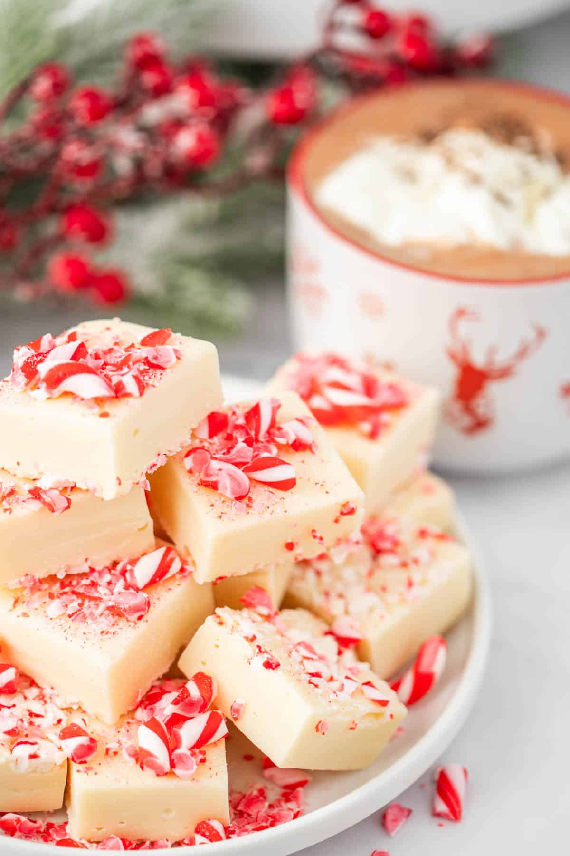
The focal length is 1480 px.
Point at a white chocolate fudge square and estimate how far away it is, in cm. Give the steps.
Pixel: (295, 688)
Edge pixels: (199, 630), (384, 744)
Size in pixels = sqrt((384 - 199)^2 + (744 - 630)^2) = 217 px
Actual size ≈ 3.1 cm
Distance = focal length * actual size / size in pixels = 1480 * 3.1 / 217 = 21.1 cm
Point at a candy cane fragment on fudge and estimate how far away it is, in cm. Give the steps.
Pixel: (422, 671)
Edge pixels: (403, 701), (443, 638)
Size in pixels = sqrt((443 - 403)^2 + (701 - 638)^2) = 75 px
Actual size ≈ 1.2 cm
Distance = focal length * actual size / size in pixels = 1480 * 1.2 / 75 = 23.7 cm
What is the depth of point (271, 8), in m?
0.302
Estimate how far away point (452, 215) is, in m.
0.269
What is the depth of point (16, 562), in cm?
21.3
